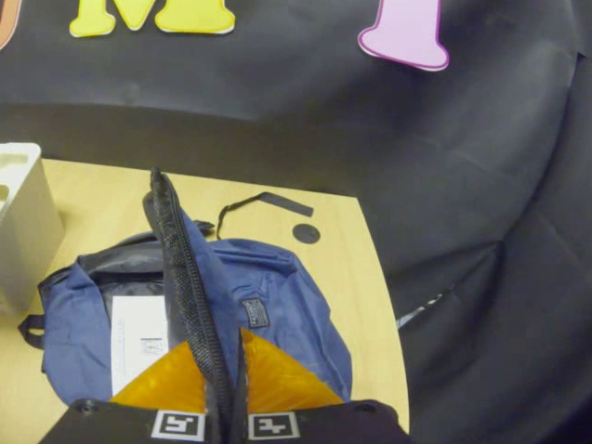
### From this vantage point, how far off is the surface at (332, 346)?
around 380 millimetres

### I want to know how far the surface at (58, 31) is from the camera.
around 383 millimetres

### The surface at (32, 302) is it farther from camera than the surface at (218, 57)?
no

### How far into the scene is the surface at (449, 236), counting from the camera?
around 730 millimetres

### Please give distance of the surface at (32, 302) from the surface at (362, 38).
around 741 millimetres

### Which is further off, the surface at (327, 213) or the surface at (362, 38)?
the surface at (327, 213)

